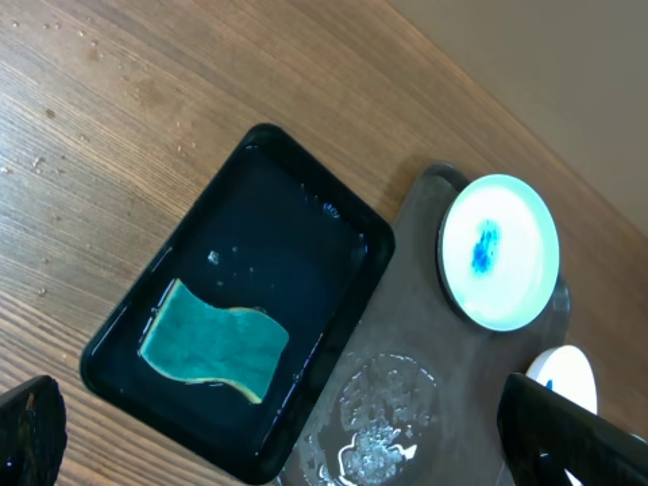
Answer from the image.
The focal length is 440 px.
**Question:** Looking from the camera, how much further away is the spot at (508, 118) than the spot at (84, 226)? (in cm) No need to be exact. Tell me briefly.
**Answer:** 29 centimeters more distance.

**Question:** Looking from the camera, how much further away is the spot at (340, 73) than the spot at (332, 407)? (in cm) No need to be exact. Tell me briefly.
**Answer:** 7 centimeters more distance.

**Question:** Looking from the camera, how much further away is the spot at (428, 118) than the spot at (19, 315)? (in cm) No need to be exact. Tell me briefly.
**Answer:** 25 centimeters more distance.

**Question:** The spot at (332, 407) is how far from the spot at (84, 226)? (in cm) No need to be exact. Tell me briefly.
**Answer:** Roughly 28 centimeters in a straight line.

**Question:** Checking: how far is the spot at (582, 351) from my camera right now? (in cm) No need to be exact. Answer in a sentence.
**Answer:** It's 63 centimeters away.

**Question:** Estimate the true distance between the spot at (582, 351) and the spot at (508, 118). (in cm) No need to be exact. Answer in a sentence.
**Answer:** It comes to 34 centimeters.

